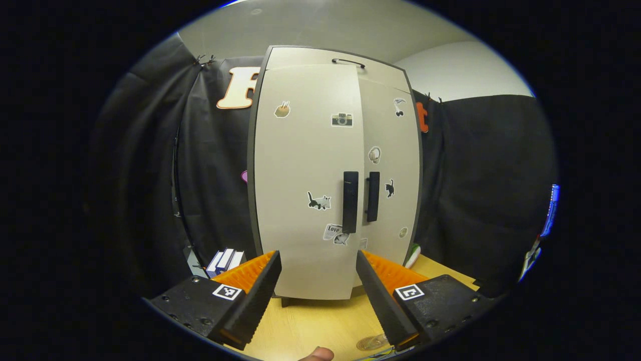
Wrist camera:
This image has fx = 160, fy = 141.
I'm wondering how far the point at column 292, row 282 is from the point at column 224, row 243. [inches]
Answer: 19.9 in
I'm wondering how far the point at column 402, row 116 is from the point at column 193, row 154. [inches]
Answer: 34.4 in
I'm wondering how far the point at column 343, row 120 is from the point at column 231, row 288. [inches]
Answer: 13.7 in
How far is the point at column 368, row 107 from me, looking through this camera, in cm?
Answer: 40.1 cm
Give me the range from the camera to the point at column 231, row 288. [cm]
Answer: 6.5 cm
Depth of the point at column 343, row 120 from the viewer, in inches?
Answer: 12.3 in
